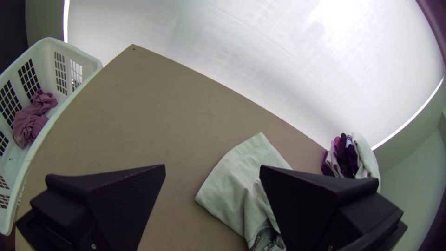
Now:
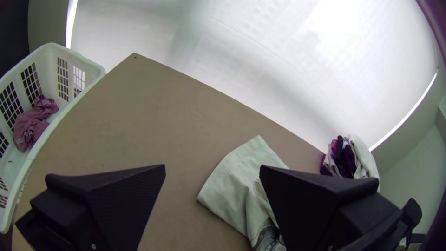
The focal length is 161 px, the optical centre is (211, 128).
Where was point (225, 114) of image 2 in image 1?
[227, 108]
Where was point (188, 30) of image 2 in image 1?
[190, 20]
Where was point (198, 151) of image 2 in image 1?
[197, 149]
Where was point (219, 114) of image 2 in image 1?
[220, 108]
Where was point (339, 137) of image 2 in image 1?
[343, 135]
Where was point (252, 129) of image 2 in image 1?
[254, 125]
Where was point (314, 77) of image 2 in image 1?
[320, 73]
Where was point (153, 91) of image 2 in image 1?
[151, 85]
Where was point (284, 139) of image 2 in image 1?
[287, 135]
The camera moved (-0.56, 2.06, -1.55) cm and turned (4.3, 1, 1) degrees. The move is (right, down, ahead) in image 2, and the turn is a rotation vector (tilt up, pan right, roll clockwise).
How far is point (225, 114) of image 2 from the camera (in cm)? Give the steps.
Match in image 1: (227, 108)
Lens distortion: small
Corrected for the turn = (227, 108) rotated by (-4.3, -1, -1) degrees = (224, 120)
Parallax in y = 120 - 114 = 6 px, too small to triangulate
Estimated depth ≈ 48.3 cm
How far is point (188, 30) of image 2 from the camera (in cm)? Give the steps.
Match in image 1: (190, 20)
Lens distortion: too large to triangulate
Estimated depth ≈ 45.4 cm
